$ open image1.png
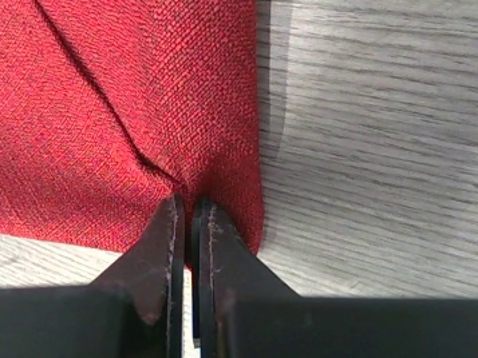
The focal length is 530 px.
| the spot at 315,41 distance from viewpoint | 12.2 centimetres |
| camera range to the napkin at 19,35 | 15.4 centimetres |
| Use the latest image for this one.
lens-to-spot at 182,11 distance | 12.2 centimetres |
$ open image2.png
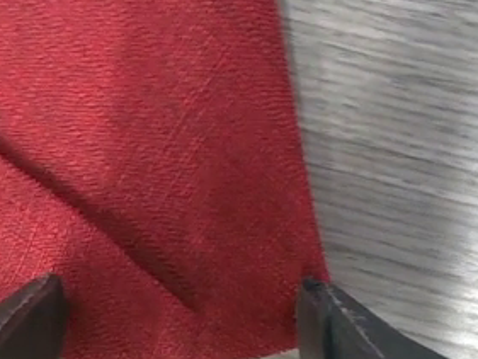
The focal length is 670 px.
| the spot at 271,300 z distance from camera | 15.5 centimetres |
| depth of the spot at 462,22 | 13.9 centimetres |
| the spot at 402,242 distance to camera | 14.8 centimetres |
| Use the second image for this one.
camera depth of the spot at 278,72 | 14.7 centimetres |
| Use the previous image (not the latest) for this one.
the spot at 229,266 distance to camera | 9.6 centimetres |
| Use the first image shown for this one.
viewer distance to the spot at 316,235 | 14.2 centimetres |
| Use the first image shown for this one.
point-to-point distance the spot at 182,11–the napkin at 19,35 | 6.2 centimetres |
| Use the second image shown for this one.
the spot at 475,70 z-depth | 14.0 centimetres |
